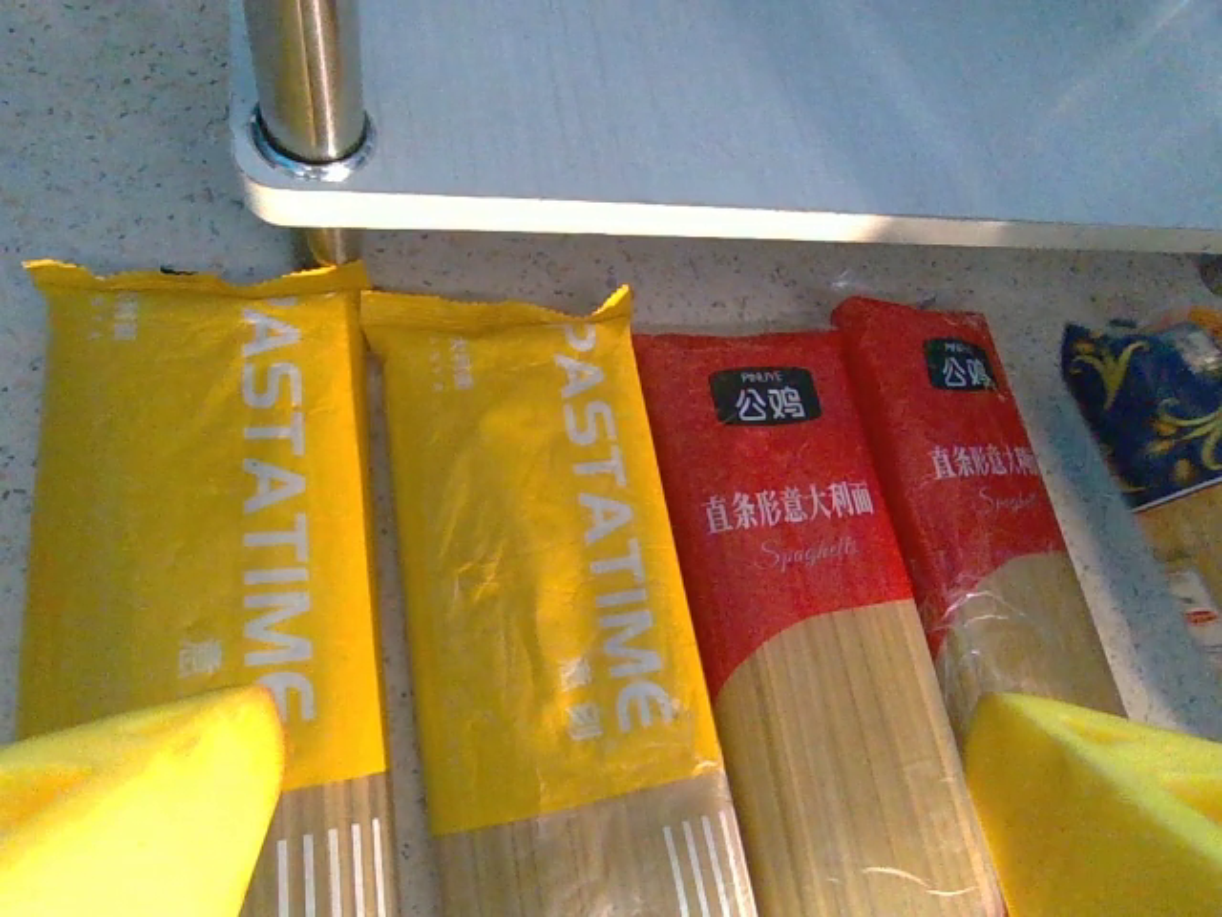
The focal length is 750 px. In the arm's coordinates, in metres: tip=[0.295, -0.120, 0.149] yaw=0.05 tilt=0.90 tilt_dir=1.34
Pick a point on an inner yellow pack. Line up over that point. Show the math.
Inner yellow pack: at (562, 698)
Going straight down, the gripper lands at: (477, 743)
Offset right in the image ≈ 0.022 m
Offset up in the image ≈ 0.012 m
Image right, in the arm's axes = (cos(yaw), sin(yaw)) = (cos(0.05), sin(0.05)) = (0.999, 0.050)
Image up, in the arm's axes = (-sin(yaw), cos(yaw)) = (-0.050, 0.999)
Move = offset right × image right + offset up × image up = 0.022 × (0.999, 0.050) + 0.012 × (-0.050, 0.999) = (0.021, 0.013) m
Goal = tip + move = (0.295, -0.120) + (0.021, 0.013) = (0.316, -0.107) m
Length of the move = √(0.021² + 0.013²) = 0.025 m
Lined up before moving (within 0.02 m)? 0.025 ≥ 0.02, so no
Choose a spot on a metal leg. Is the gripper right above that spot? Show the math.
Metal leg: at (312, 123)
Going straight down, the gripper lands at: (477, 743)
Offset right in the image ≈ -0.059 m
Offset up in the image ≈ 0.139 m
Image right, in the arm's axes = (cos(yaw), sin(yaw)) = (cos(0.05), sin(0.05)) = (0.999, 0.050)
Image up, in the arm's axes = (-sin(yaw), cos(yaw)) = (-0.050, 0.999)
Move = offset right × image right + offset up × image up = -0.059 × (0.999, 0.050) + 0.139 × (-0.050, 0.999) = (-0.066, 0.136) m
Goal = tip + move = (0.295, -0.120) + (-0.066, 0.136) = (0.229, 0.016) m
Length of the move = √((-0.066)² + 0.136²) = 0.151 m
Lined up (within 0.02 m)? 0.151 ≥ 0.02, so no
